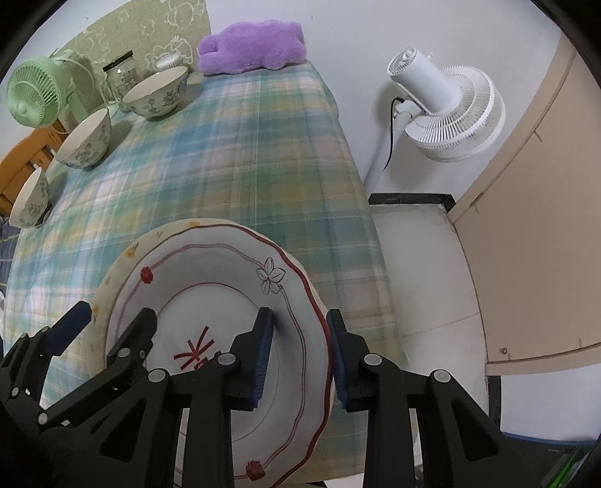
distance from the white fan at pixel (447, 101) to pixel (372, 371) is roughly 541 mm
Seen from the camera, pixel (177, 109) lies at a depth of 310 mm.
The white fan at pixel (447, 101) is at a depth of 334 mm.
